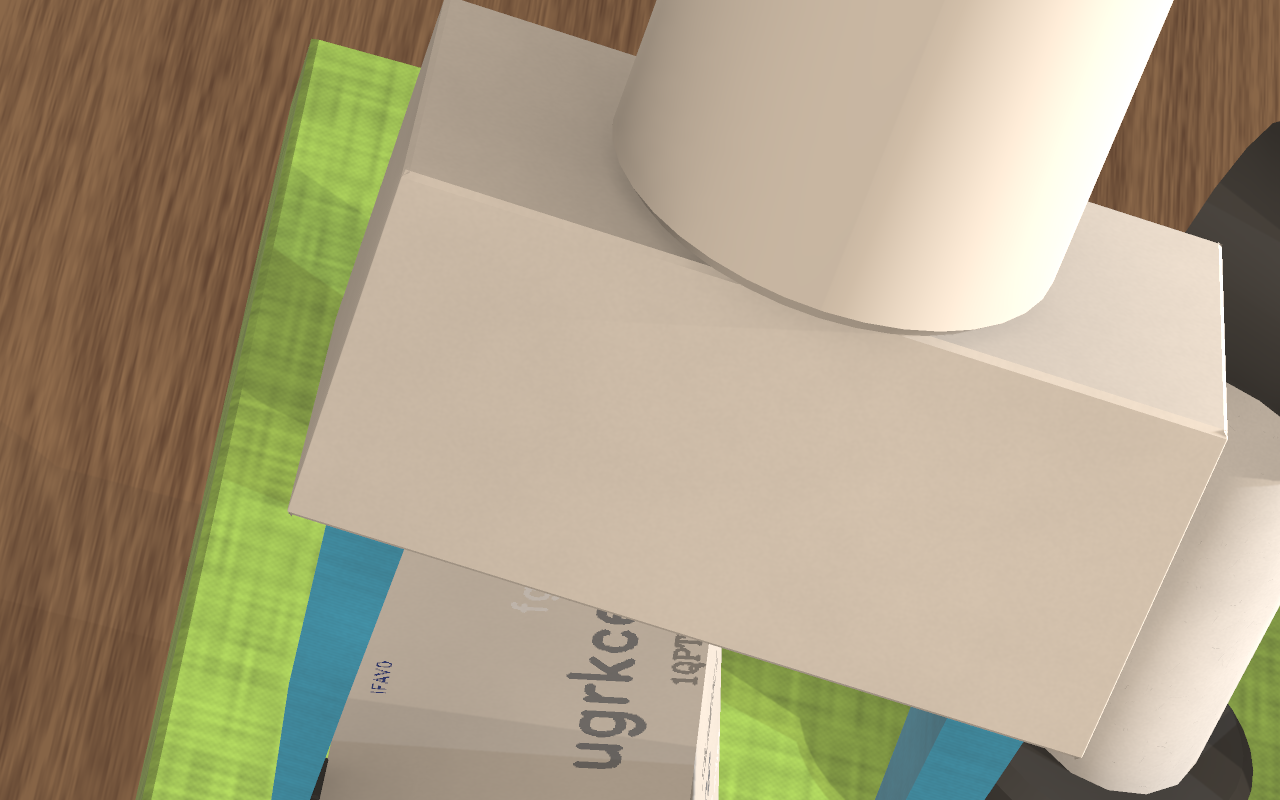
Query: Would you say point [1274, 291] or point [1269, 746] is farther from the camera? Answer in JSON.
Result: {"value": "point [1269, 746]"}
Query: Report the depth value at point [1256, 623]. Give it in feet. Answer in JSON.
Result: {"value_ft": 3.9}
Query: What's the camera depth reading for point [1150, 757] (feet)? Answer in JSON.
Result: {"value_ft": 4.0}
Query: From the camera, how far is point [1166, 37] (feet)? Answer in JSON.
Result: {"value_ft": 10.0}
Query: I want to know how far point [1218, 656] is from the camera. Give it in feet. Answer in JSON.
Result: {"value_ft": 3.9}
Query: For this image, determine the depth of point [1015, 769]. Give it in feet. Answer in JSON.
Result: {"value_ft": 4.0}
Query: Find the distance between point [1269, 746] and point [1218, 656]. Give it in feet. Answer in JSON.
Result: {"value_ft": 0.4}
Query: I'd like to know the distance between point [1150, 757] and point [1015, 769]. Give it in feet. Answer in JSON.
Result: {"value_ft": 0.1}
